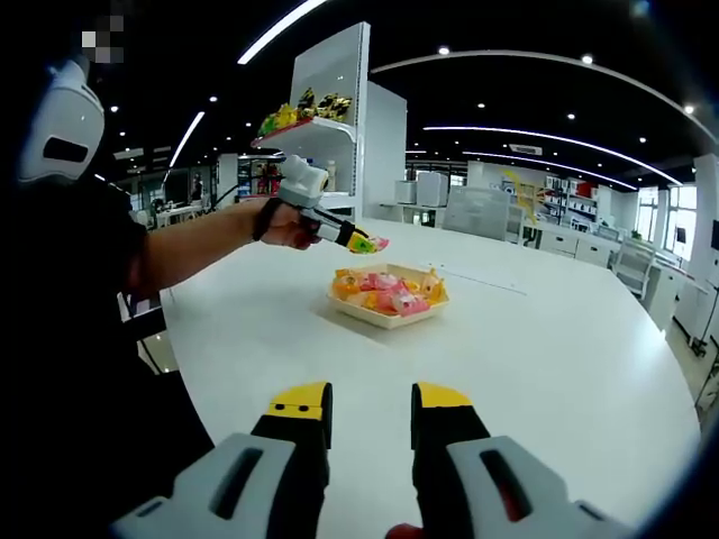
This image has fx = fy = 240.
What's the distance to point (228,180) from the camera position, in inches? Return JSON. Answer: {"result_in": 225.2}
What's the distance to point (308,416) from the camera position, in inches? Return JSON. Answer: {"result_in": 2.8}
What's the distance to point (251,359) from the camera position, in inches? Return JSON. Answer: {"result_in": 10.0}
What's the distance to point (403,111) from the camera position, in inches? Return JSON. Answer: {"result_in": 127.2}
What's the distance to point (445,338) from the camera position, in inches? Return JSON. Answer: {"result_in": 12.4}
